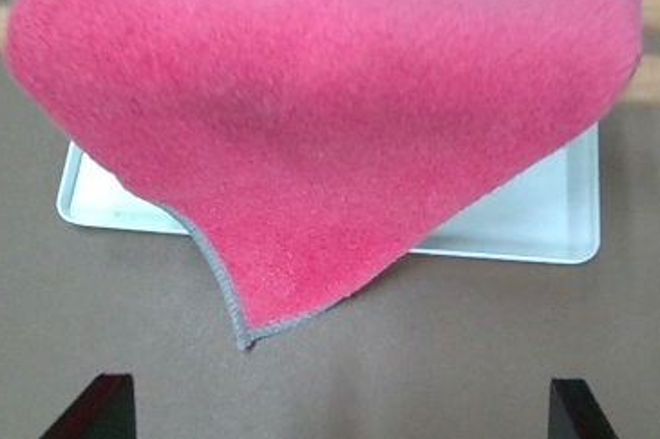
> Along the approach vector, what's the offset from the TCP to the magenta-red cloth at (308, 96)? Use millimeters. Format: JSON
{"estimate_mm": 36}
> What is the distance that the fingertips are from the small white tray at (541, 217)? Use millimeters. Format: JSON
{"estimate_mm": 162}
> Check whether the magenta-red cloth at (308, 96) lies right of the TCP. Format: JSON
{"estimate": false}
